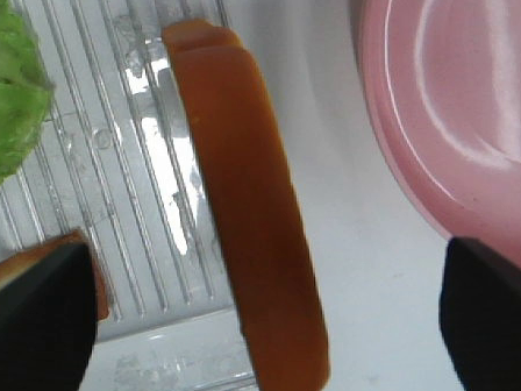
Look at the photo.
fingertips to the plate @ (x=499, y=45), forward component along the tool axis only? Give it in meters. 0.146 m
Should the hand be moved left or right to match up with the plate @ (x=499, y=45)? Right
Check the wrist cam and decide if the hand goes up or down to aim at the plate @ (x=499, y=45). Up
